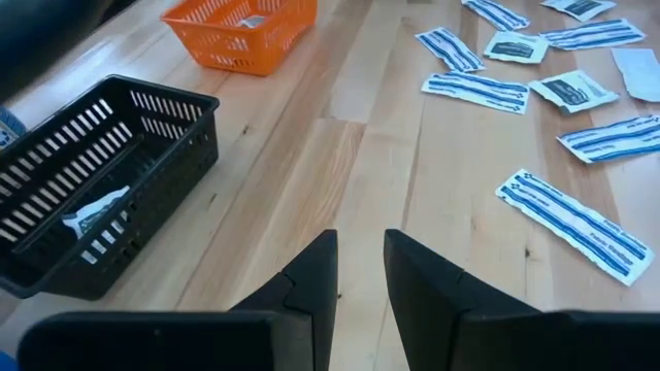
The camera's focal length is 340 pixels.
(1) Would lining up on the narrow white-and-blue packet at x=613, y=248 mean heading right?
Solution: Yes.
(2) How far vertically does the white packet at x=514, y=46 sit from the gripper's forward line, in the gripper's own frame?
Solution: A correction of 7.7 cm up.
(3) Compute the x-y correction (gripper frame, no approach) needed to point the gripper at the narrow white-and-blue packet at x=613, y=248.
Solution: Shift 16.1 cm right and 4.8 cm down.
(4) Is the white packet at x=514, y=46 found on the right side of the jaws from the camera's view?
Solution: Yes.
